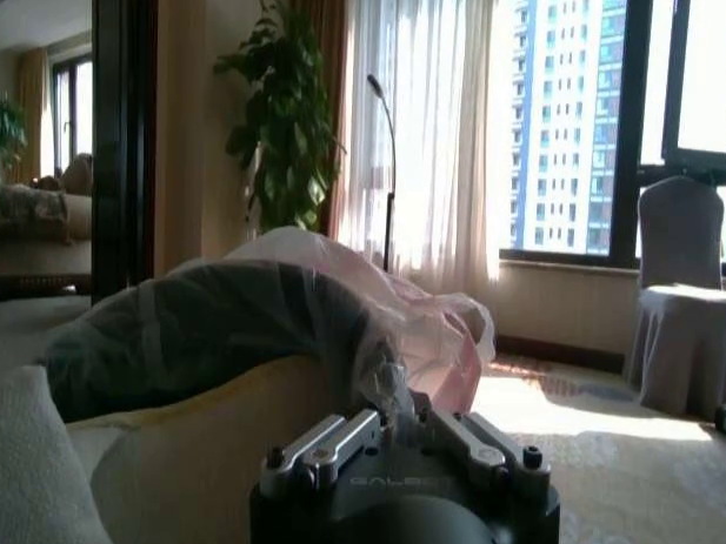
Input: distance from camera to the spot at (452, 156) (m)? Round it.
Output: Roughly 2.69 metres
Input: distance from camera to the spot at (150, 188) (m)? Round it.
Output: Roughly 2.63 metres
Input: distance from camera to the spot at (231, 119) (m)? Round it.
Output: Roughly 2.71 metres
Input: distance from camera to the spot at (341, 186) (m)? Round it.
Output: Roughly 3.13 metres
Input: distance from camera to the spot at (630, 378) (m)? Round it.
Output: Roughly 2.02 metres
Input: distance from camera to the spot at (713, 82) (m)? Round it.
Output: Roughly 2.16 metres
